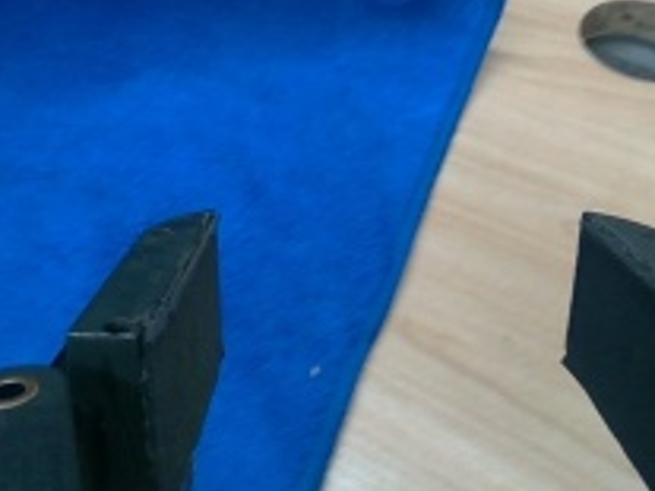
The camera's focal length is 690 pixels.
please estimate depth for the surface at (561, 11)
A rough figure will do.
27 cm
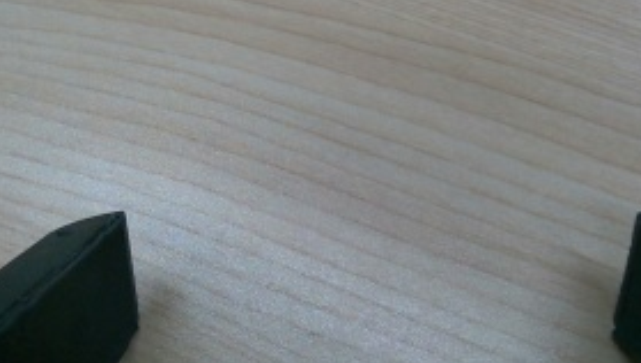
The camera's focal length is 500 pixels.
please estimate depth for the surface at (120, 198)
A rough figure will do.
11 cm
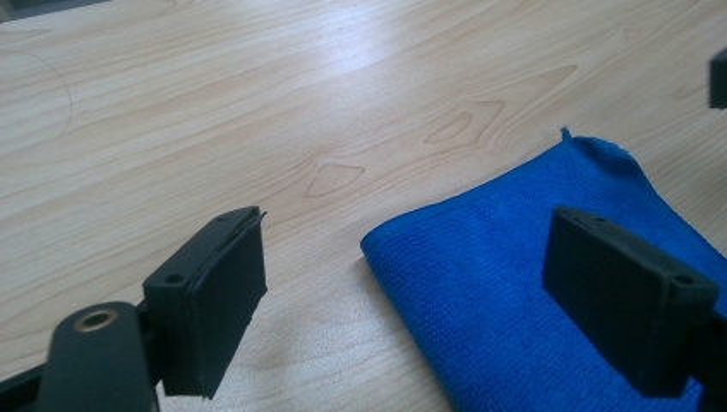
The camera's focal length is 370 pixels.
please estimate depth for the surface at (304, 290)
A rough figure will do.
15 cm
